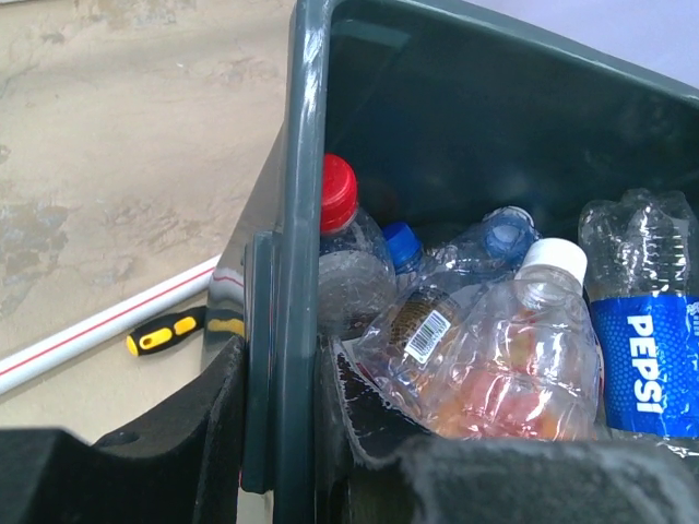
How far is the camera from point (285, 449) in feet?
0.355

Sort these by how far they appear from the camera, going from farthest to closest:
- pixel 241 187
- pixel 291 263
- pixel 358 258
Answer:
pixel 241 187 > pixel 358 258 > pixel 291 263

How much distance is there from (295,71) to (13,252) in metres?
0.392

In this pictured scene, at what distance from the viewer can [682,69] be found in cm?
50.9

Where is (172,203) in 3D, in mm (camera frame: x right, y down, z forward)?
(-189, -62, 488)

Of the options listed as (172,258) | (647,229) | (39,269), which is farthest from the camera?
(172,258)

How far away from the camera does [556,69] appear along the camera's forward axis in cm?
20.1

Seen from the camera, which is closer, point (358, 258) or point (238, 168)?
point (358, 258)

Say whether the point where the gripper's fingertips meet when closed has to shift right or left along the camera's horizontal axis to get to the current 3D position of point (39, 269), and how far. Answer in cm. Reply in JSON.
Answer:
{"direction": "left", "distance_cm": 26.6}

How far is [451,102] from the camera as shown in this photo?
217 millimetres

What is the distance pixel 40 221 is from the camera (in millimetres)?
425

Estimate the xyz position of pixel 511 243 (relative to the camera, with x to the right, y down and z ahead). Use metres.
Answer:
(0.096, -0.011, 0.289)

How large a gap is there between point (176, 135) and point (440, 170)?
36.5cm

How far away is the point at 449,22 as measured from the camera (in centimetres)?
17.8

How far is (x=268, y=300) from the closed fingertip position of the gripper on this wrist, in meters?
0.020

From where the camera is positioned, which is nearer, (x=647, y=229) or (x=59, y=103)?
(x=647, y=229)

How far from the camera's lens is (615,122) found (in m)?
0.232

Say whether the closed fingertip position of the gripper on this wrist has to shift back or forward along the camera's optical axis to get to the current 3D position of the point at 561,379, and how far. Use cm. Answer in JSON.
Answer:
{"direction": "forward", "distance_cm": 6.6}

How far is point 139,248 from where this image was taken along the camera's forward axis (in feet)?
1.502

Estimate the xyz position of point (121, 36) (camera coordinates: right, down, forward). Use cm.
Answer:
(-26.7, -26.4, 53.0)

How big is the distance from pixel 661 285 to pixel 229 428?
26.2 centimetres

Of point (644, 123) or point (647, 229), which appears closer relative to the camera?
point (644, 123)

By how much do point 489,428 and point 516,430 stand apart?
1.1cm

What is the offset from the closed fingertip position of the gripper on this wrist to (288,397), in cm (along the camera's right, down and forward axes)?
(0.4, 0.8, -3.5)

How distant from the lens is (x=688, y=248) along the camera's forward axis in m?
0.270

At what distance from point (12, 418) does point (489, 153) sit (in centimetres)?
41.2

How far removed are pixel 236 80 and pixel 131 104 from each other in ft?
0.444
